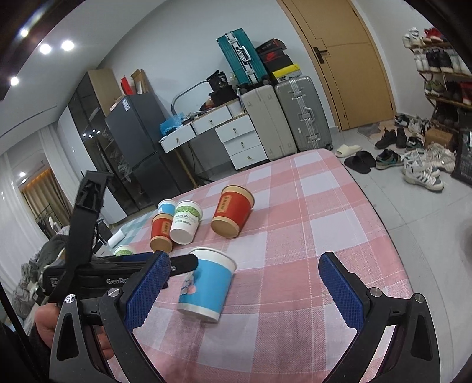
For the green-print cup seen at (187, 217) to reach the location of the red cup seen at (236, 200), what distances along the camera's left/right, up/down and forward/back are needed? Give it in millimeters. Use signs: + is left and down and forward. (-110, -37, -47)
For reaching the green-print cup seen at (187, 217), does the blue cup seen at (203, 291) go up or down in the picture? up
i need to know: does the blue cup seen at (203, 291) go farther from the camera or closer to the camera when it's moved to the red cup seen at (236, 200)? farther
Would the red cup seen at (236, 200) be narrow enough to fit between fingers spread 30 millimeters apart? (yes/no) No.
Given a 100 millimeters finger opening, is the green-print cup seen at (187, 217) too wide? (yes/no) No.
